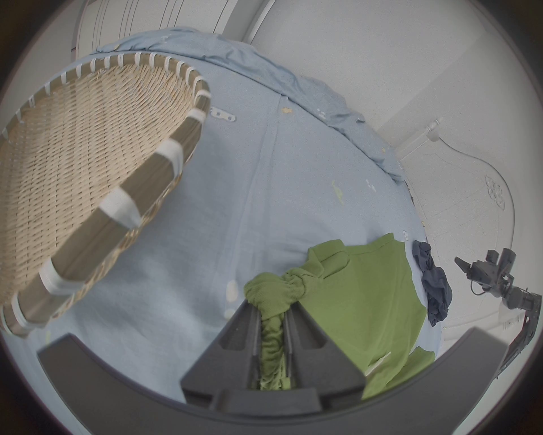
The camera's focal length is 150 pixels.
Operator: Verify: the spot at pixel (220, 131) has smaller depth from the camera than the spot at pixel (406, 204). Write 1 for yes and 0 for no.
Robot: 1
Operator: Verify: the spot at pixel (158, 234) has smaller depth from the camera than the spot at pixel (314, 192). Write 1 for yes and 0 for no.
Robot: 1
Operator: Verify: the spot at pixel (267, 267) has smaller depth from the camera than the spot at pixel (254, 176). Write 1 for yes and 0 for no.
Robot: 1
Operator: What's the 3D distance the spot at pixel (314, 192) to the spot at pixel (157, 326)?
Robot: Roughly 22.3 cm
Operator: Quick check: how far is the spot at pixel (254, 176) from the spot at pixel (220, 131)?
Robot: Roughly 8.1 cm
